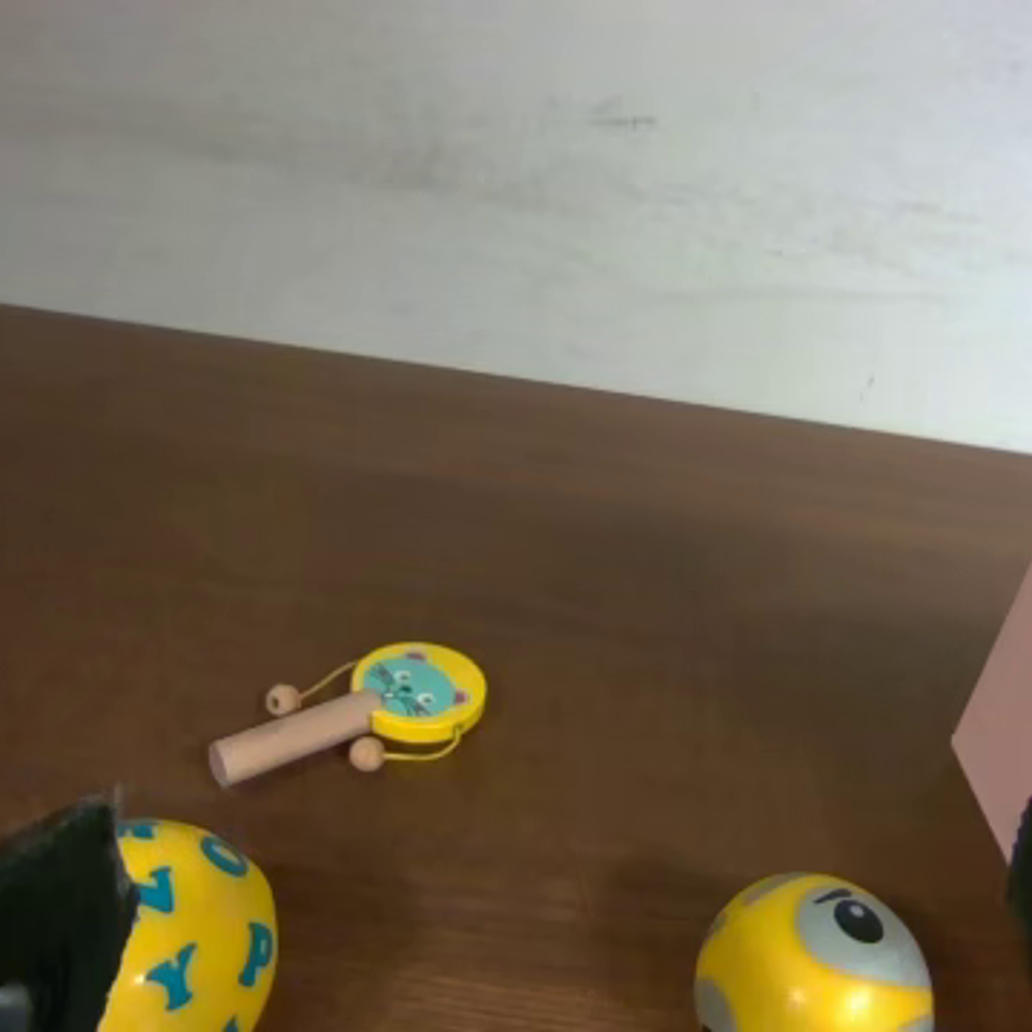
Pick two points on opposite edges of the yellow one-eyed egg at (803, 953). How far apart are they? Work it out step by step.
Real span ≈ 5.3 cm
Endpoints: (700, 953), (918, 953)
Span in pixels = 918 − 700 = 218 px
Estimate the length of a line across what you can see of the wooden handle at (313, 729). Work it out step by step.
Real span ≈ 5.6 cm
Endpoints: (214, 766), (376, 707)
Span in pixels = √((376 − 214)² + (766 − 707)²) = 172 px
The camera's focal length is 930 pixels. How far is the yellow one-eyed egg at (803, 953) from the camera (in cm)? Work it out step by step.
Distance from the camera = focal length × real span ÷ span in pixels = 930 × 5.3 ÷ 218 = 22.6 cm
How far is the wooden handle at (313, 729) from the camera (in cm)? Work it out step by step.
Distance from the camera = focal length × real span ÷ span in pixels = 930 × 5.6 ÷ 172 = 30.3 cm
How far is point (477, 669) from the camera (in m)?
0.356
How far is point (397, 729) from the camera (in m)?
0.325
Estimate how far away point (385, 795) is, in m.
0.312
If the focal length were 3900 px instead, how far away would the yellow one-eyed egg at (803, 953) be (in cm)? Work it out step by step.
Distance from the camera = focal length × real span ÷ span in pixels = 3900 × 5.3 ÷ 218 = 94.8 cm
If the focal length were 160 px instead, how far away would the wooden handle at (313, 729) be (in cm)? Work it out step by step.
Distance from the camera = focal length × real span ÷ span in pixels = 160 × 5.6 ÷ 172 = 5.2 cm
